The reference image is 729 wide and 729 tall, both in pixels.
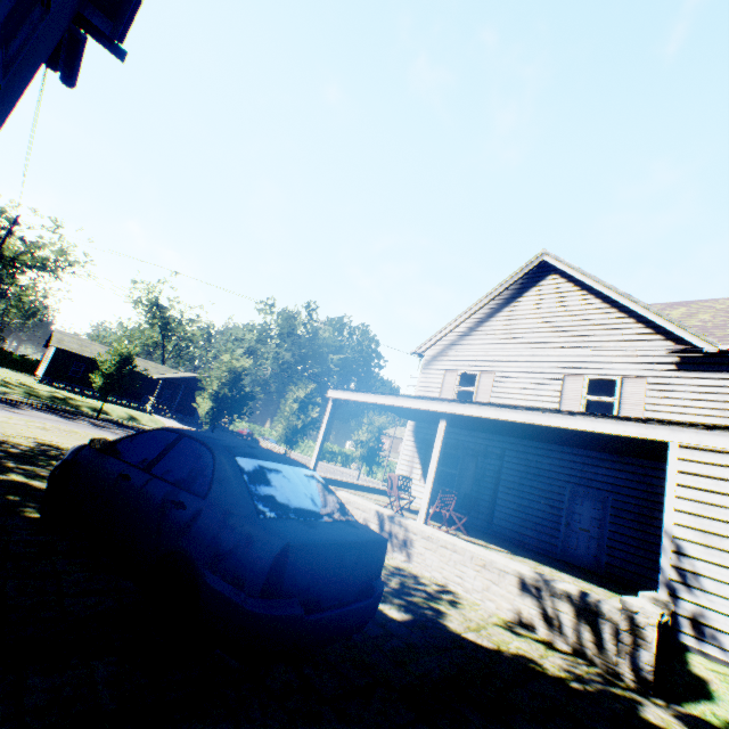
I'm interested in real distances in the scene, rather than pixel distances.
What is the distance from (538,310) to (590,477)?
21.7 feet

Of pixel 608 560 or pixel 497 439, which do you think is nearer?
pixel 608 560

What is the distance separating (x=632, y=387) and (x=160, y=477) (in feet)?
43.4

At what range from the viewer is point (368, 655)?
12.1 feet

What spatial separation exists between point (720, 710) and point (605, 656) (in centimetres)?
124

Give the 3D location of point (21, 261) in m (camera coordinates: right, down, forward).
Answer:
(-29.84, -8.96, 31.67)

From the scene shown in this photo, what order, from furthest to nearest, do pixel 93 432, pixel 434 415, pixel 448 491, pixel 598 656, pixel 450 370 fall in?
pixel 93 432
pixel 450 370
pixel 434 415
pixel 448 491
pixel 598 656

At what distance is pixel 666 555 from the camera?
6129 millimetres

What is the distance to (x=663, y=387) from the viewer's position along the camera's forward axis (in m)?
11.1

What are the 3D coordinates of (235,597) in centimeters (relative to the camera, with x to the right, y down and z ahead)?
(-92, 166, 260)

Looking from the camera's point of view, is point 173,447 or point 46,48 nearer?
point 173,447

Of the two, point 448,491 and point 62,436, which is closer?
point 448,491

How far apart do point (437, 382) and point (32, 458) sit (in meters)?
13.9

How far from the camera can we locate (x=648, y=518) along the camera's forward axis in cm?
1023

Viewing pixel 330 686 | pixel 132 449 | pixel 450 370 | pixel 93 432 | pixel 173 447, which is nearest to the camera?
pixel 330 686

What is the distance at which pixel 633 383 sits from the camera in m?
11.6

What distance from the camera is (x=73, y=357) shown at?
41.6 m

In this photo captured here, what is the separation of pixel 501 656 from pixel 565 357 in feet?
36.8

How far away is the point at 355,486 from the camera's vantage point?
48.4 ft

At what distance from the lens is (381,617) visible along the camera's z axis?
464cm

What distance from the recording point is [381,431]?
33656mm

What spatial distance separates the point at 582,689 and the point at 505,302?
13853mm

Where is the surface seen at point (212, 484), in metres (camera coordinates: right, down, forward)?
(-1.39, 1.10, 3.33)
